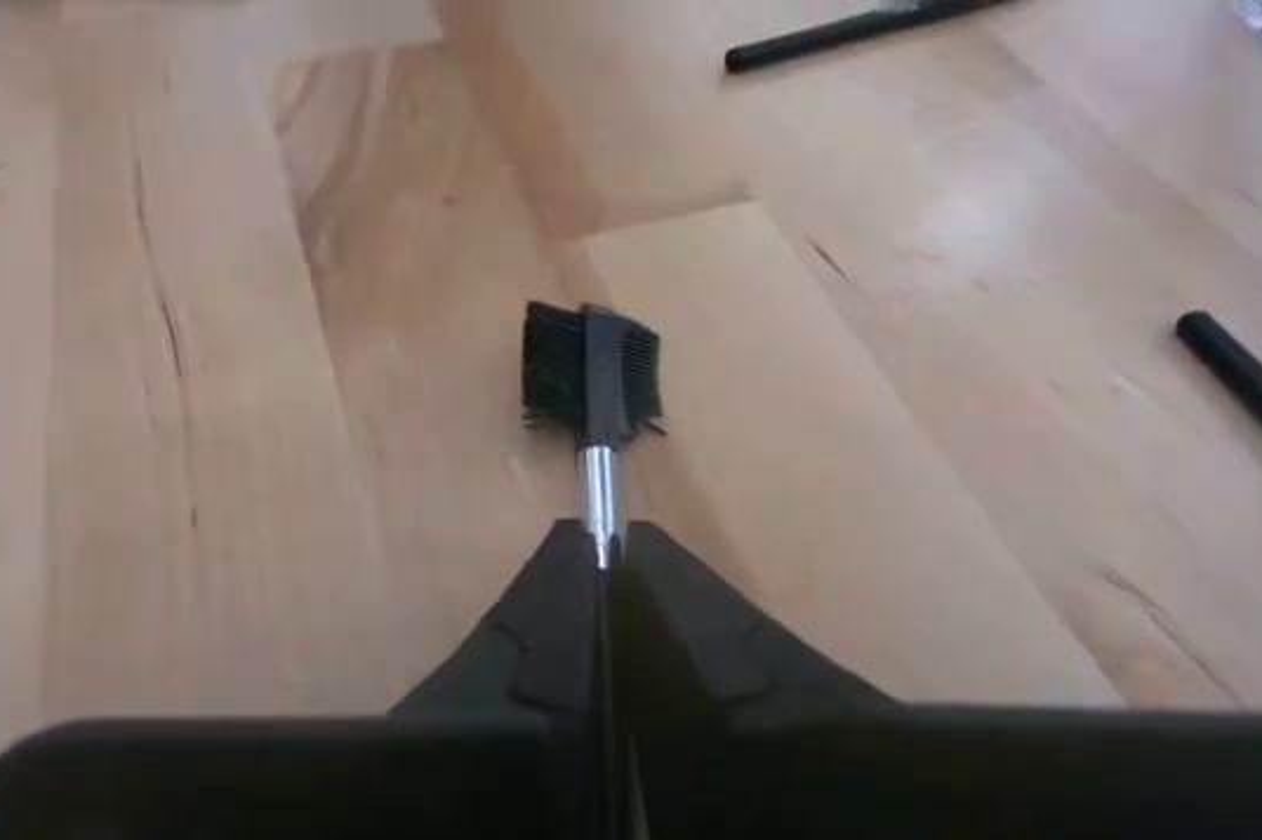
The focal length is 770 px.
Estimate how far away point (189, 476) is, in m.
0.09
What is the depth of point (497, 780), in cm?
3.5
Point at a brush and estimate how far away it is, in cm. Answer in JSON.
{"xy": [592, 396], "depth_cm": 10.1}
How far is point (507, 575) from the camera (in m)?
0.09
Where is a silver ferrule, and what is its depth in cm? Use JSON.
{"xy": [601, 469], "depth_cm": 9.7}
